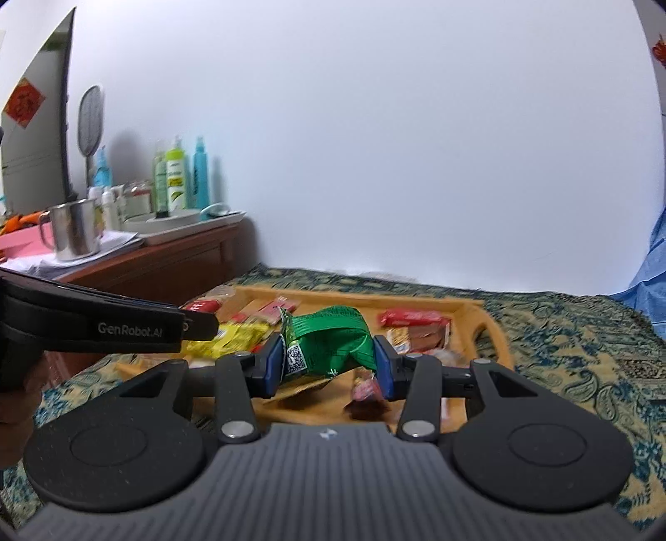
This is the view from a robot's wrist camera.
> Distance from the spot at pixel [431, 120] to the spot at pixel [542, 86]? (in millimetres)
267
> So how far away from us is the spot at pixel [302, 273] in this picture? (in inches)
26.3
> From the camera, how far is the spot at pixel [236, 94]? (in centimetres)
68.0
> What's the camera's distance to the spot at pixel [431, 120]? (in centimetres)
55.6
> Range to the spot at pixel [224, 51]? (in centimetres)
65.5
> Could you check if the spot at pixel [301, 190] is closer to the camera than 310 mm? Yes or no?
no
